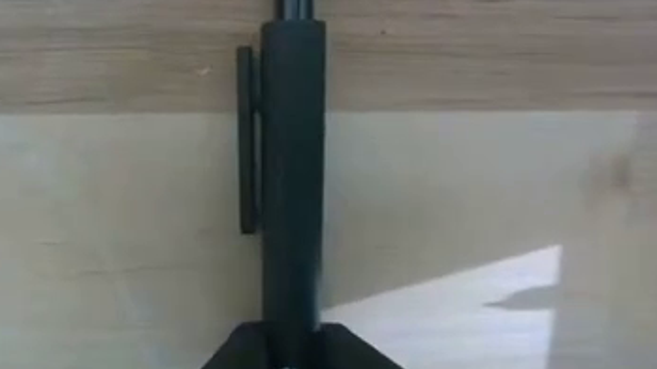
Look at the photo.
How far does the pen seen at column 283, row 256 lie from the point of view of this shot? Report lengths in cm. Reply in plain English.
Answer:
I'd say 9.0 centimeters.
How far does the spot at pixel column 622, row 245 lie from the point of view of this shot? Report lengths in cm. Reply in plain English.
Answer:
Close to 11.3 centimeters.
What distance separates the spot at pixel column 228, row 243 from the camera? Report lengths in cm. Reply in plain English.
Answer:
9.6 centimeters from the camera.
